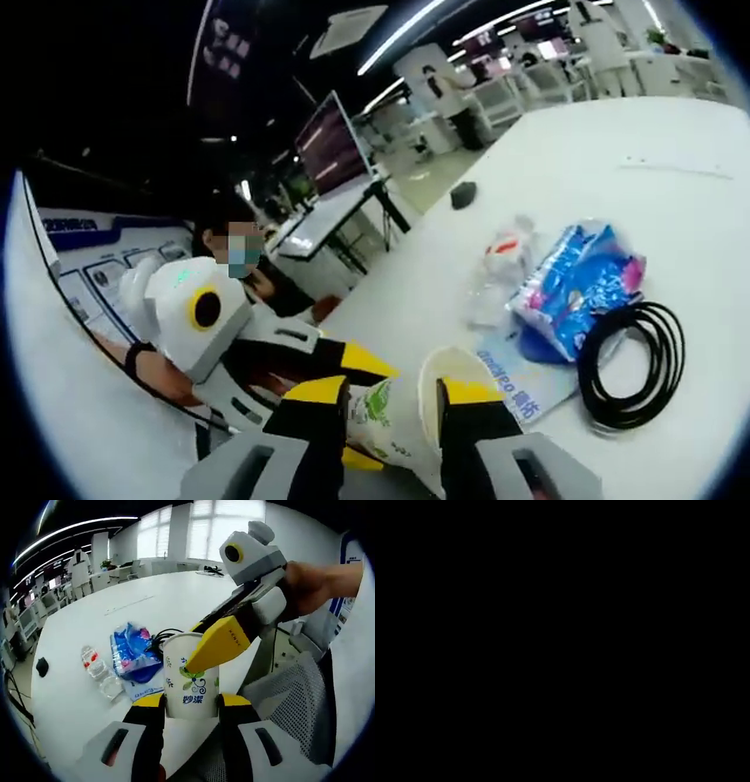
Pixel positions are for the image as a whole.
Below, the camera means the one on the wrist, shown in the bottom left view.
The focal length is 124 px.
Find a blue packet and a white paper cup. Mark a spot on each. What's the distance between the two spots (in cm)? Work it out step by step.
Blue packet: pixel (132, 655), depth ≈ 24.2 cm
White paper cup: pixel (196, 694), depth ≈ 9.5 cm
Difference in the image plane ≈ 13.2 cm
Depth difference = 24.2 - 9.5 = 14.7 cm
Straight-line distance = sqrt(difference in the image plane^2 + depth difference^2) = sqrt(13.2^2 + 14.7^2) = 19.8 cm
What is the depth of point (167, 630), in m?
0.337
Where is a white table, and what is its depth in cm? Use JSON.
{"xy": [146, 611], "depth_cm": 48.5}
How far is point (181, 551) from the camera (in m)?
2.603
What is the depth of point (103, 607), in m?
0.517
